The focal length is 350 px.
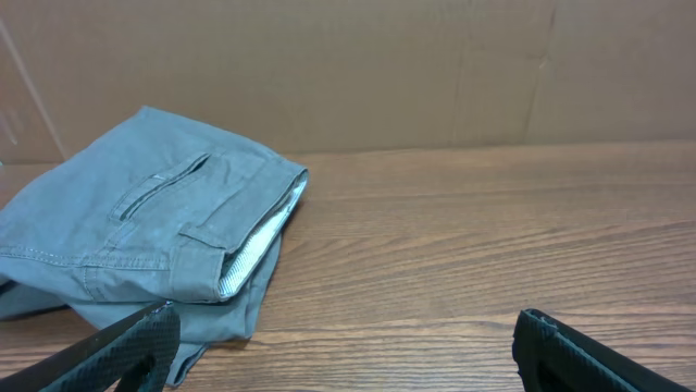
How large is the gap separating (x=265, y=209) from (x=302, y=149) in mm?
278

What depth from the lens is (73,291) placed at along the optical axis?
0.857 ft

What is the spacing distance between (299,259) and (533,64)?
50.8cm

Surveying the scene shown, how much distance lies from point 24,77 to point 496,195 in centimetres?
71.2

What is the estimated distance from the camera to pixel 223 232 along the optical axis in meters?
0.316

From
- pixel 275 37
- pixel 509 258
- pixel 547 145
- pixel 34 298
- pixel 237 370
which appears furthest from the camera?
pixel 547 145

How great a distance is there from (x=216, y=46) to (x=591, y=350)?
22.72 inches

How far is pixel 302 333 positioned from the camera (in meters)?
0.291

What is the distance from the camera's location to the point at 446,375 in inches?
10.17

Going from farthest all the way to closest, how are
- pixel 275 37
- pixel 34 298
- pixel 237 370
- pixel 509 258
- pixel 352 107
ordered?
pixel 352 107 → pixel 275 37 → pixel 509 258 → pixel 34 298 → pixel 237 370

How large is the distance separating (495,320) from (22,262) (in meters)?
0.376

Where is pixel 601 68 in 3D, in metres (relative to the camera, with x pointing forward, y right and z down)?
(0.602, 0.435, -0.221)

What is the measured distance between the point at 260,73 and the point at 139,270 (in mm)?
376

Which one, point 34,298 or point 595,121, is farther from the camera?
point 595,121

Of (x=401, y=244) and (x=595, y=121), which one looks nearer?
(x=401, y=244)

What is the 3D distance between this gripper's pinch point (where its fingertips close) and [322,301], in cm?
23.6

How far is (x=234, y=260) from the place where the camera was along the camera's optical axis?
30.7 centimetres

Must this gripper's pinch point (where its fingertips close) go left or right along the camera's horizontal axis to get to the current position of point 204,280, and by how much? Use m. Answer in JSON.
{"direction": "left", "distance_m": 0.107}

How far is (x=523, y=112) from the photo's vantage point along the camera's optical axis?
62.6 centimetres

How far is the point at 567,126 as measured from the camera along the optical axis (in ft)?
2.133

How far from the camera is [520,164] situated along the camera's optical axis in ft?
1.871

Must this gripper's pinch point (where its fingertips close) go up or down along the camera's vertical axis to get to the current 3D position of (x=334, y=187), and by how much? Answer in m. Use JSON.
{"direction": "up", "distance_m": 0.047}

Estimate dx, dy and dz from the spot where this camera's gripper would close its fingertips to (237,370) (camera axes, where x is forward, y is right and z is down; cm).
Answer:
(16.7, -8.3, 9.6)

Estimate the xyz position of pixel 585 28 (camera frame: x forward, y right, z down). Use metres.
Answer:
(0.567, 0.384, -0.272)

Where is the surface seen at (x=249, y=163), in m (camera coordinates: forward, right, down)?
(0.409, -0.115, -0.038)

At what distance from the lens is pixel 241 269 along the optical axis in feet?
1.004

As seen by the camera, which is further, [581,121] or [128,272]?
[581,121]
